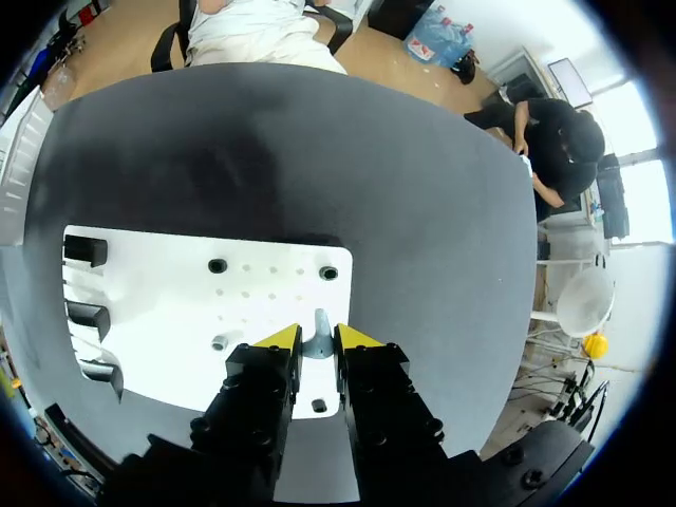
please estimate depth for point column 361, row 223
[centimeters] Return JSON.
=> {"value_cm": 18.4}
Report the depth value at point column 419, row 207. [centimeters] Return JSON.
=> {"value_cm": 19.9}
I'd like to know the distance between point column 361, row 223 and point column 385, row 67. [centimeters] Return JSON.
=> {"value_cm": 150.6}
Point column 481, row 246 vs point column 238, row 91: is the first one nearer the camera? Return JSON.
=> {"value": false}
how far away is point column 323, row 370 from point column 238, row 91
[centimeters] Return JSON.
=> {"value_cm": 26.3}
